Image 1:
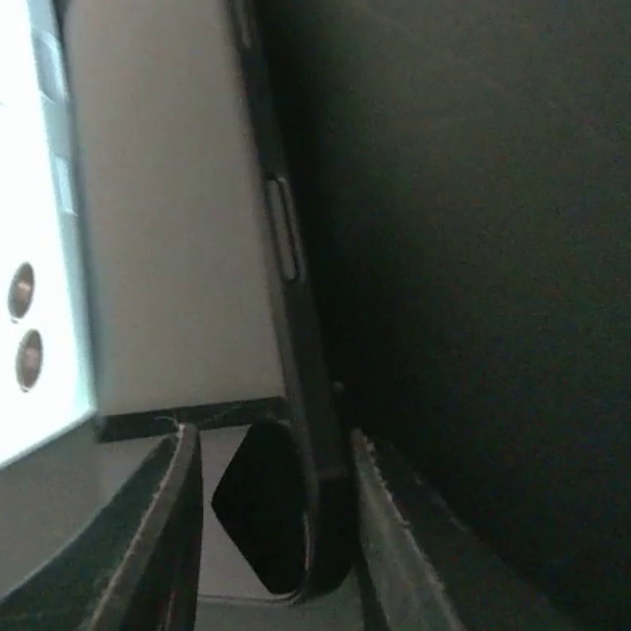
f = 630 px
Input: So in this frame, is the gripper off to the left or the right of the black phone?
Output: right
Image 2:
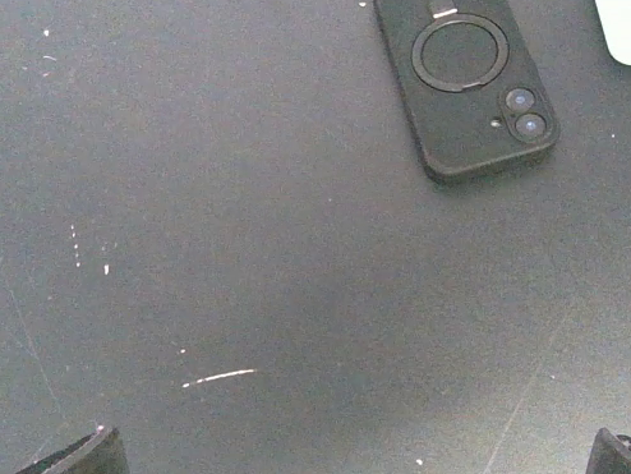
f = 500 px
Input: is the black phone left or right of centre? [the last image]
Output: right
